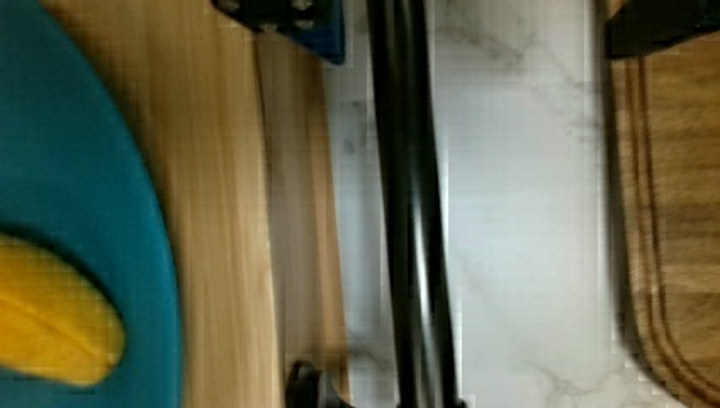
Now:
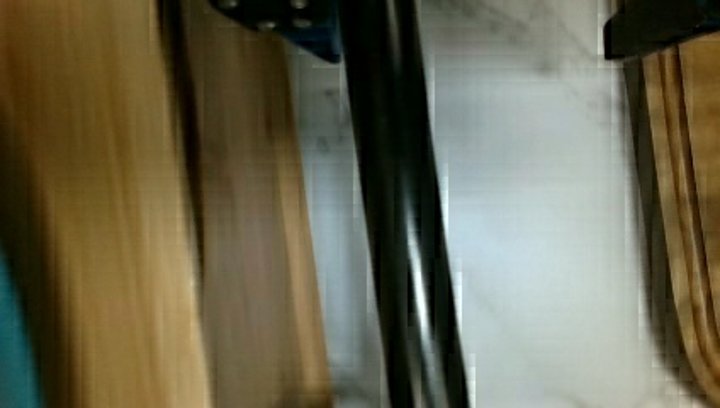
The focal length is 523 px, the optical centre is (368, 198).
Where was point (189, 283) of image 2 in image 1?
[265, 243]
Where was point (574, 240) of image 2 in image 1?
[554, 237]
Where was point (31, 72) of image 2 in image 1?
[162, 94]
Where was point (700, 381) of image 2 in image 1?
[651, 357]
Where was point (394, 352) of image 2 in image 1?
[401, 309]
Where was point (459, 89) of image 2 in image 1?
[463, 106]
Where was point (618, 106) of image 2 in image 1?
[594, 126]
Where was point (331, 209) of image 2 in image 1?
[352, 202]
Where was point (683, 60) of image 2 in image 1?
[650, 91]
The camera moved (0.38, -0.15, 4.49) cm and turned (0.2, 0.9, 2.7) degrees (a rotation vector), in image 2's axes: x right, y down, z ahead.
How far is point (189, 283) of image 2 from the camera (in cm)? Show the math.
In image 1: (265, 243)
Lens distortion: small
Corrected for the turn = (265, 243) rotated by (-0.2, -0.9, -2.7) degrees = (259, 250)
Disparity in x = 259 − 189 = 70 px
Pixels from centre = 259 − 368 = -109 px
Depth = (focal length × move right − pixels from centre × move ahead) / disparity = (523 × 0.38 − (-109) × 4.49) / 70 = (198.74 − (-489.41)) / 70 = 688.15 / 70 = 9.8 cm
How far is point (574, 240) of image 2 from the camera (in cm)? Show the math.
In image 1: (554, 237)
Lens distortion: small
Corrected for the turn = (554, 237) rotated by (-0.2, -0.9, -2.7) degrees = (547, 230)
Disparity in x = 547 − 574 = -27 px
Pixels from centre = 547 − 368 = 179 px
Depth = (focal length × move right − pixels from centre × move ahead) / disparity = (523 × 0.38 − 179 × 4.49) / (-27) = (198.74 − 803.71) / (-27) = -604.97 / (-27) = 22.4 cm
